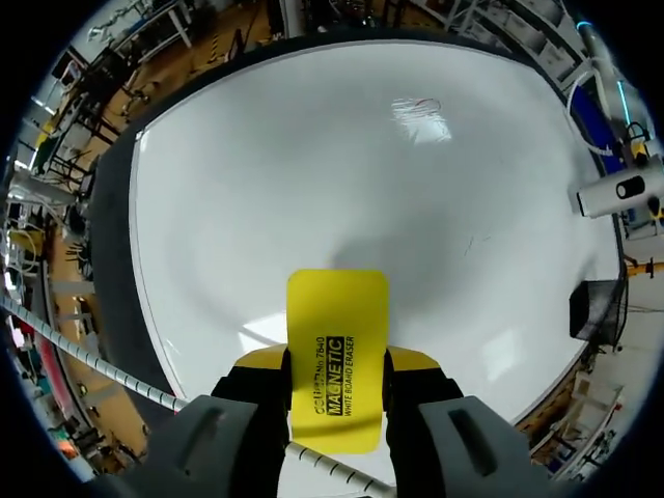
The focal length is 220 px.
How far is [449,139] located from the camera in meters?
0.185

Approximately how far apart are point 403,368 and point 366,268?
0.101 meters

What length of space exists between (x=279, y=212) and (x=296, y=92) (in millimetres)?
144

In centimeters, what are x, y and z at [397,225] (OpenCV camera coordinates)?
(5.0, -2.3, 17.6)

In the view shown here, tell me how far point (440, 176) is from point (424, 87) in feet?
0.425

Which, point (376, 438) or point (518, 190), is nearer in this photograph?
point (376, 438)

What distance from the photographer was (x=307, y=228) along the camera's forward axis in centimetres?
17.6

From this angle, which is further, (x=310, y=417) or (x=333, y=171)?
(x=333, y=171)

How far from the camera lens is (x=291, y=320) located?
9.2 cm

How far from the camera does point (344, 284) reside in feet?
0.314

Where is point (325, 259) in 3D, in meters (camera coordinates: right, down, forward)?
(-0.010, 0.005, 0.174)

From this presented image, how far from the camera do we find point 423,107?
18.9 centimetres

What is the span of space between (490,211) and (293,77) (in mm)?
266

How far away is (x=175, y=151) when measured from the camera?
0.187 meters

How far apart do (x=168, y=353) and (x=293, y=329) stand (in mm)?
192

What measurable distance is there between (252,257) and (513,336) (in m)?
0.273

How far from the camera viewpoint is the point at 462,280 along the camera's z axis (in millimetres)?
172

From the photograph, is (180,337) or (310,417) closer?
(310,417)

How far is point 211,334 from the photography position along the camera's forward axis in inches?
6.59

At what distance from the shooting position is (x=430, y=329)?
168 mm

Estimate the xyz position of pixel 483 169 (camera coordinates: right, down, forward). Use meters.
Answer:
(0.156, -0.090, 0.182)
